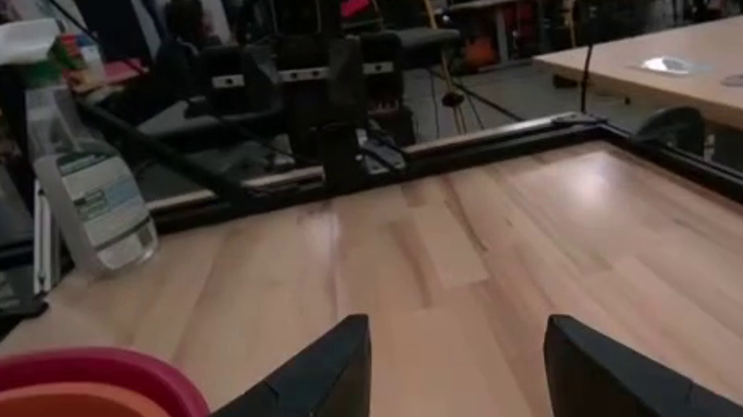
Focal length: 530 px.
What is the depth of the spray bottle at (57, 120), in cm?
51.2
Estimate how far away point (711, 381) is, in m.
0.305
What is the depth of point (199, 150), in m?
1.089
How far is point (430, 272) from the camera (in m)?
0.476
